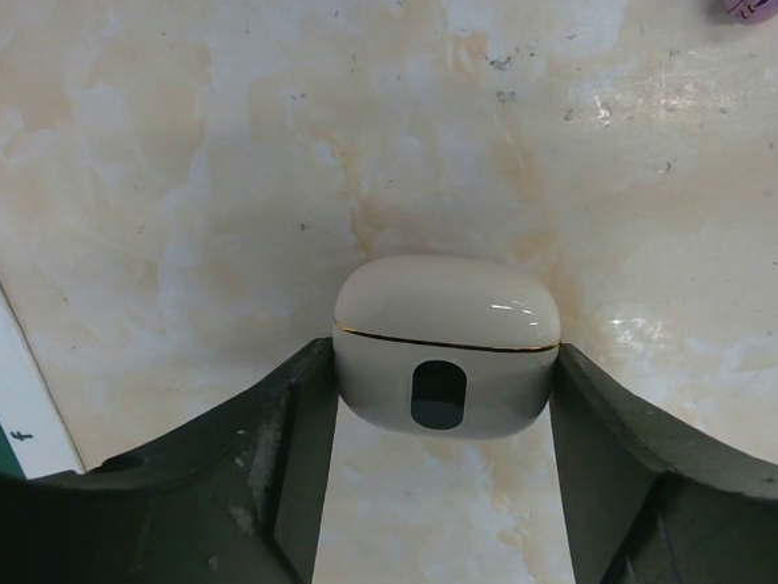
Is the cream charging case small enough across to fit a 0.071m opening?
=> Yes.
